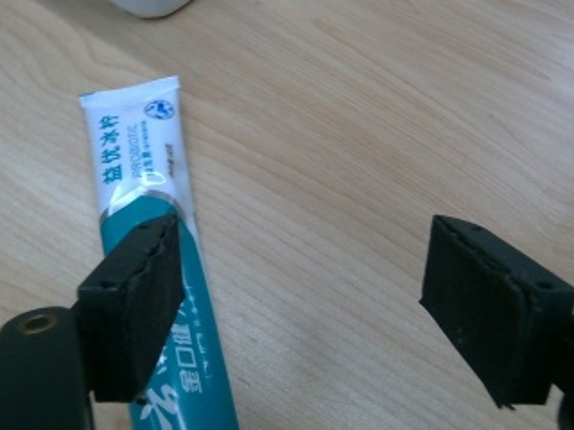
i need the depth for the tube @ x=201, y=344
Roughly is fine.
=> 123 mm
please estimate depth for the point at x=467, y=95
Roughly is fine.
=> 230 mm
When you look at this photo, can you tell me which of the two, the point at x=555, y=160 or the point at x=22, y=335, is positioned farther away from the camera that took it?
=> the point at x=555, y=160
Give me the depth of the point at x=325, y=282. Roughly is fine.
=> 163 mm
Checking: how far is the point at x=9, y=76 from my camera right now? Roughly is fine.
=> 181 mm
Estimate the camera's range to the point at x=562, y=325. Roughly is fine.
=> 66 mm
